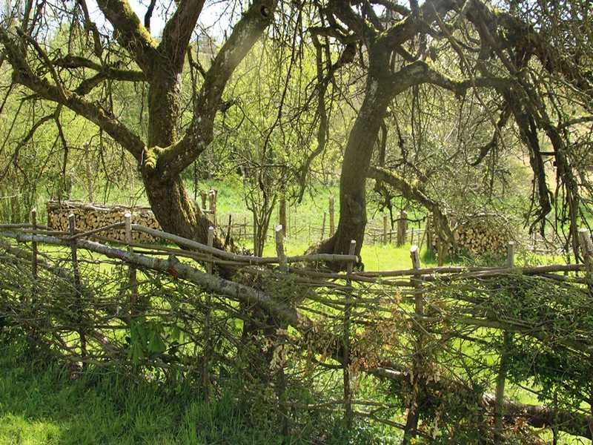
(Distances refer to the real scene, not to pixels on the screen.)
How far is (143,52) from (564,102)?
12.5 ft

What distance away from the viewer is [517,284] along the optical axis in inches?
108

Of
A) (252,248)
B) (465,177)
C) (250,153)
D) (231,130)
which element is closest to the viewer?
(231,130)

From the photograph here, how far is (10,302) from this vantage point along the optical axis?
4328 mm

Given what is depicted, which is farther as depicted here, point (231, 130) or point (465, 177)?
point (465, 177)

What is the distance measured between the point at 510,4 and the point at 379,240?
47.5ft

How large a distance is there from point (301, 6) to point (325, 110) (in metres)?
1.06

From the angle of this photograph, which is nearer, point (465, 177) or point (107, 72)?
point (107, 72)

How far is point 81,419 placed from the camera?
10.7ft

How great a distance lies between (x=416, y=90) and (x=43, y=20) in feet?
11.5

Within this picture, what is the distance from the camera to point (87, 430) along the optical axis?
313 centimetres

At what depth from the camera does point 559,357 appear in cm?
261

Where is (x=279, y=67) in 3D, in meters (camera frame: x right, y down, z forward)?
(-0.15, -1.29, 4.38)

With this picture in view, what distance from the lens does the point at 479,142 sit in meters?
8.86

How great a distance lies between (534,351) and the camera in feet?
8.61

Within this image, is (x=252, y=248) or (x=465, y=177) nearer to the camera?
(x=465, y=177)

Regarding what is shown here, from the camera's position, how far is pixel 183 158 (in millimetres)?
4203

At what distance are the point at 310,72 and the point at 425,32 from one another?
19.0ft

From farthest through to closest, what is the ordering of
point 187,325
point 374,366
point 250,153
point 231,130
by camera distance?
1. point 250,153
2. point 231,130
3. point 187,325
4. point 374,366

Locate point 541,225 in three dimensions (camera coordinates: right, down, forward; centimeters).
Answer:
(198, 3, 426)

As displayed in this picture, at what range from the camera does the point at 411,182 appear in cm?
523

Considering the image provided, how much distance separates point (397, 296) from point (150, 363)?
187 cm

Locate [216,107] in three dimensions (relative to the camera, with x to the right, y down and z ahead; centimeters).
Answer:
(-63, -91, 415)
